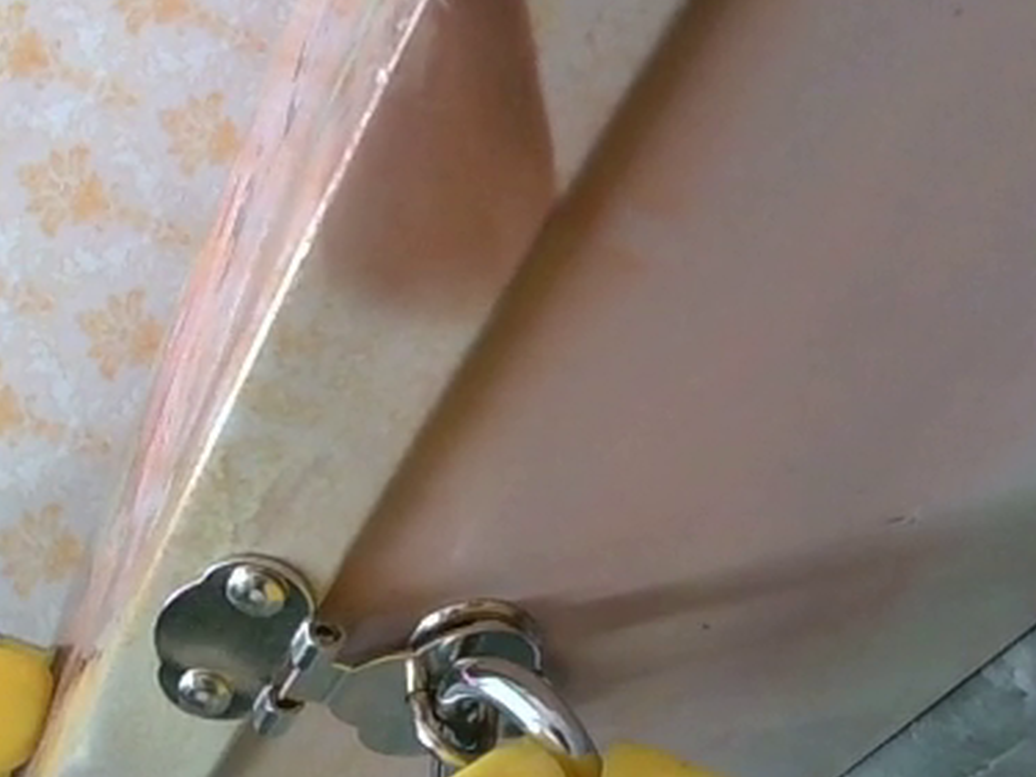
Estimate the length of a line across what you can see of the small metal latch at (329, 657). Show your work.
Real size: about 3.6 cm
Edge pixels: (159, 626), (559, 700)
Apparent size = sqrt((559 - 159)^2 + (700 - 626)^2) = 407 px
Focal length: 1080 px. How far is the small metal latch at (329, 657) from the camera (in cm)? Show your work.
Depth = focal length * real size / apparent size = 1080 * 3.6 / 407 = 9.6 cm
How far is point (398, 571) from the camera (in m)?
0.096
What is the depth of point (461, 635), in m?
0.098
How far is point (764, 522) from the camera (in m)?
0.098
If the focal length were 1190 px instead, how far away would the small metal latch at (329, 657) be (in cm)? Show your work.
Depth = focal length * real size / apparent size = 1190 * 3.6 / 407 = 10.5 cm
